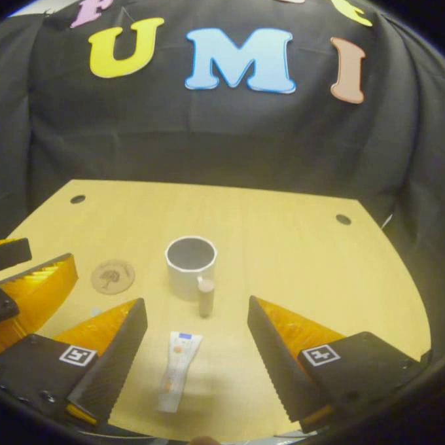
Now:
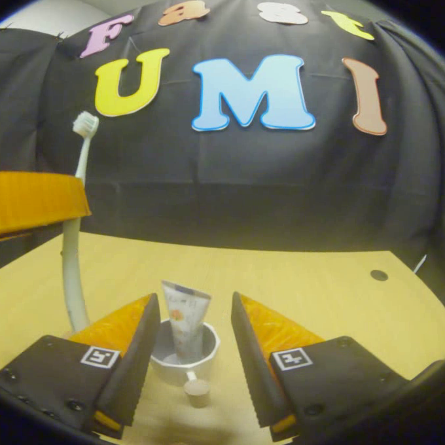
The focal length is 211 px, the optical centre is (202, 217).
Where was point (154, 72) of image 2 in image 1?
[149, 39]
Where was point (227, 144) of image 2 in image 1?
[216, 101]
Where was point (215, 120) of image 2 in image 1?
[206, 80]
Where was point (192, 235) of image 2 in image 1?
[185, 178]
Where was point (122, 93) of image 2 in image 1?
[117, 57]
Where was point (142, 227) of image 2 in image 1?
[140, 173]
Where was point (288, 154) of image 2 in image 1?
[269, 111]
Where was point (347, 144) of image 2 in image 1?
[324, 108]
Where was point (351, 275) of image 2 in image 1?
[319, 216]
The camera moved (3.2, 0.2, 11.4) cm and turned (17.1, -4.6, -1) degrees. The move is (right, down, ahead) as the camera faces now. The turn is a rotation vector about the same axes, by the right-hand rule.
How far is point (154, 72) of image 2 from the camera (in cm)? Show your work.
Match in image 1: (149, 39)
Lens distortion: too large to triangulate
Depth ~ 57.0 cm
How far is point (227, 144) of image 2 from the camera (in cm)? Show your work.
Match in image 1: (216, 101)
Lens distortion: too large to triangulate
Depth ~ 56.8 cm
